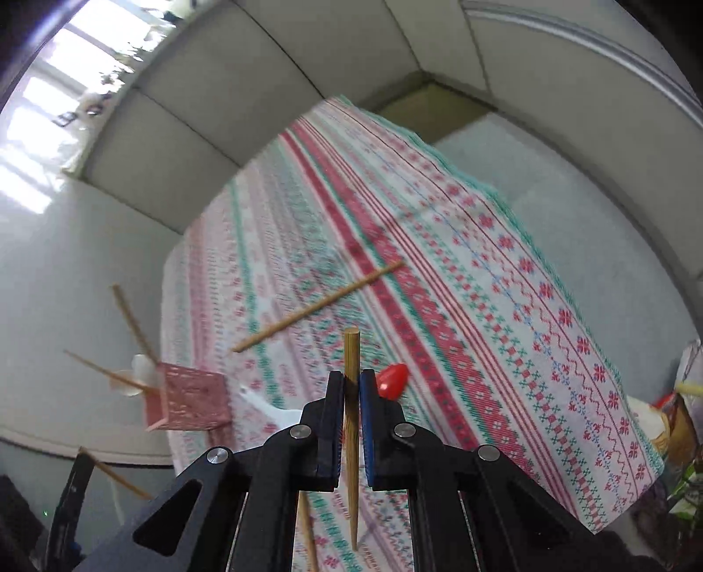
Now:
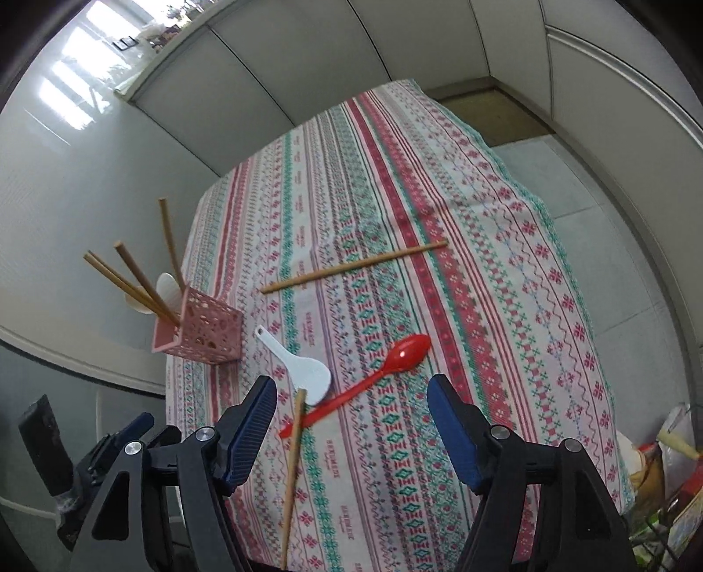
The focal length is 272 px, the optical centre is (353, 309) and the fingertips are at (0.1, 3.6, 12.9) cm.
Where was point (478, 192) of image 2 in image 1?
[425, 197]
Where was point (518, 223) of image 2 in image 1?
[474, 219]
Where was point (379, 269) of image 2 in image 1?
[341, 304]
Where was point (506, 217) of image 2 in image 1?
[460, 216]
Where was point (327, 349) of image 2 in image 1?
[309, 396]
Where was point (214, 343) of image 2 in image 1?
[202, 411]
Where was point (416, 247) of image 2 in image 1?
[373, 273]
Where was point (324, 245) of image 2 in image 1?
[283, 291]
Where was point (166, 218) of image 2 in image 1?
[124, 304]
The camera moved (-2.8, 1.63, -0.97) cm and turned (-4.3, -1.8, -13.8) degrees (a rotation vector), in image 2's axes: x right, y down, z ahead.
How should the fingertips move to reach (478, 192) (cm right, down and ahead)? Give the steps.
In image 1: (425, 197)
Lens distortion: too large to triangulate
Depth ≈ 26.3 cm
Right of the camera ≈ 14.2 cm
Down from the camera ≈ -13.2 cm
From the fingertips = (right, down, depth) - fingertips = (14.2, -13.2, 26.3) - (0.1, 3.6, 12.9) = (14.1, -16.8, 13.4) cm
Would the fingertips close on that exact spot? no
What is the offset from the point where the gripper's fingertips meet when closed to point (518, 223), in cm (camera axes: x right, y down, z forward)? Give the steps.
In image 1: (474, 219)
Lens distortion: too large to triangulate
Depth ≈ 23.2 cm
Right of the camera ≈ 17.1 cm
Down from the camera ≈ -8.8 cm
From the fingertips = (right, down, depth) - fingertips = (17.1, -8.8, 23.2) - (0.1, 3.6, 12.9) = (17.0, -12.4, 10.3) cm
Would the fingertips close on that exact spot? no
